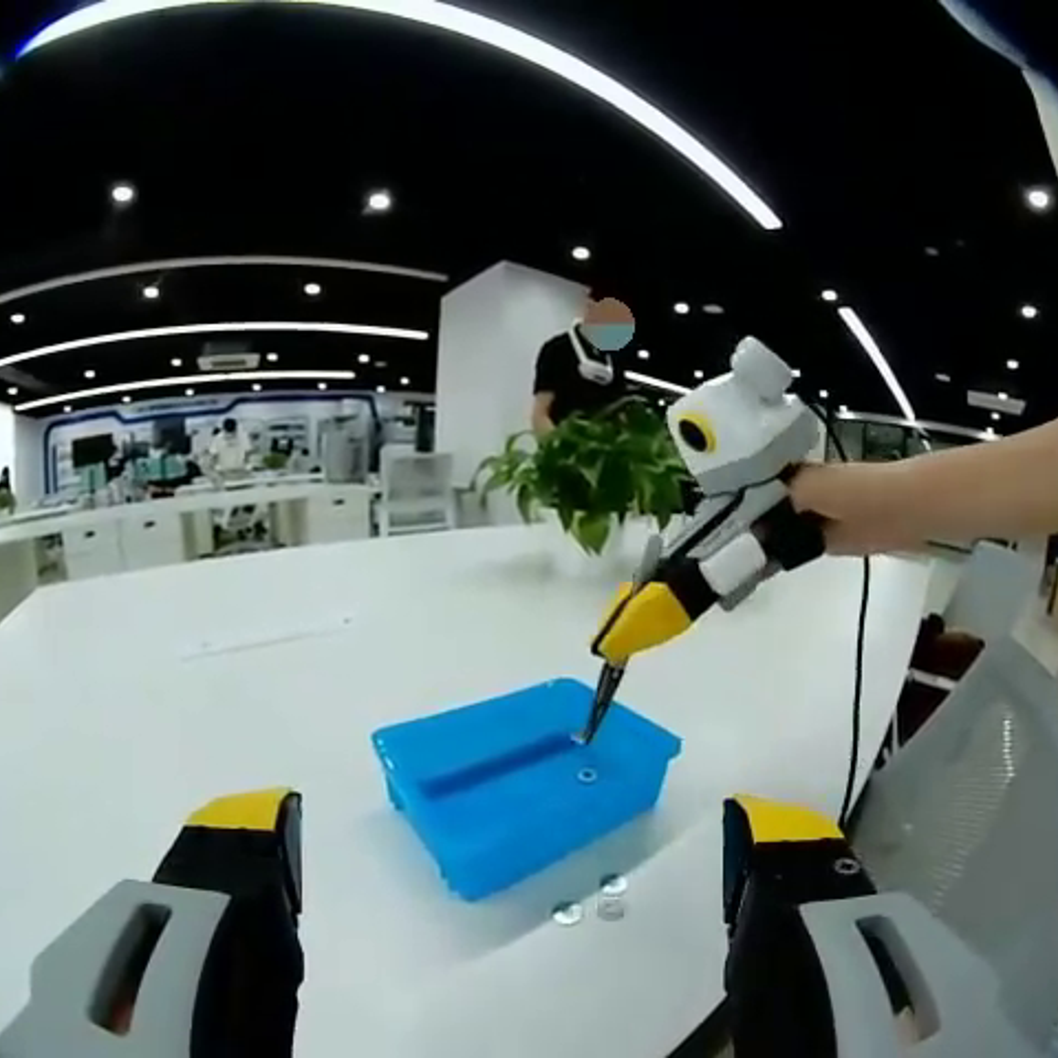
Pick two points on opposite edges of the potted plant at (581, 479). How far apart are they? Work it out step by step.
Real size ≈ 23.2 cm
Edges: (559, 427), (612, 550)
Size in the image = √((612 - 559)² + (550 - 427)²) = 134 px
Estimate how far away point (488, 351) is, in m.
3.138
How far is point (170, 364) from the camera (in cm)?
395.5
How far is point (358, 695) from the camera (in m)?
0.421
